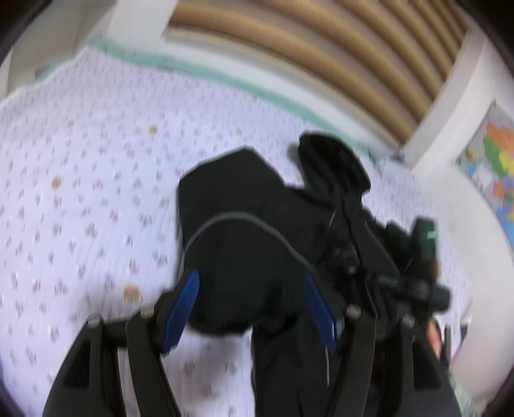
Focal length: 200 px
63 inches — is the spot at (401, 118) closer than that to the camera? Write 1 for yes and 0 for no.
1
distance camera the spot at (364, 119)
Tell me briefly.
33.4 inches.
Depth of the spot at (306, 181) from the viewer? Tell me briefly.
Estimated at 18.1 inches.
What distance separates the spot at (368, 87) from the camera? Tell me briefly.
That's 27.6 inches.
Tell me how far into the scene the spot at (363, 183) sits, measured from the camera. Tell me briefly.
Approximately 21.3 inches.
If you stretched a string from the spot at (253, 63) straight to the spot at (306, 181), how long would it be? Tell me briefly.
They're about 24.4 inches apart.
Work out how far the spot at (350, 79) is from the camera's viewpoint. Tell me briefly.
Close to 26.8 inches.
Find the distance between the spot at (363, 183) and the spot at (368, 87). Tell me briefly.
Looks like 24.0 inches.
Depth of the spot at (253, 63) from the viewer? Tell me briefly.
Somewhere near 25.9 inches.
